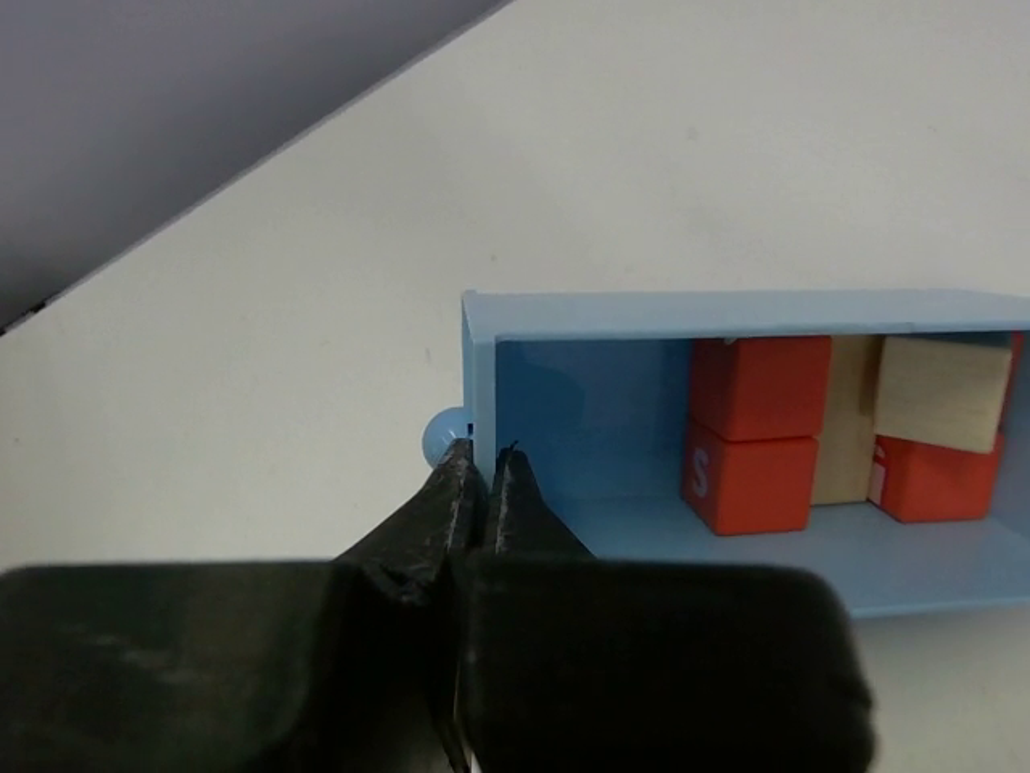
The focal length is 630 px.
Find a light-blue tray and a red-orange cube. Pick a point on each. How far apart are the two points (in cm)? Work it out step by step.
Light-blue tray: pixel (576, 377), depth ≈ 19.5 cm
Red-orange cube: pixel (749, 487), depth ≈ 17.5 cm
Difference in the image plane ≈ 5.5 cm
Depth difference = 19.5 - 17.5 = 2.0 cm
Total distance = sqrt(difference in the image plane^2 + depth difference^2) = sqrt(5.5^2 + 2.0^2) = 5.9 cm
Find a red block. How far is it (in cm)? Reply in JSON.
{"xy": [924, 483], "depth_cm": 18.1}
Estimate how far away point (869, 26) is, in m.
0.32
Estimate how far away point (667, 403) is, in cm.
19.8
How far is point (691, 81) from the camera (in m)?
0.33
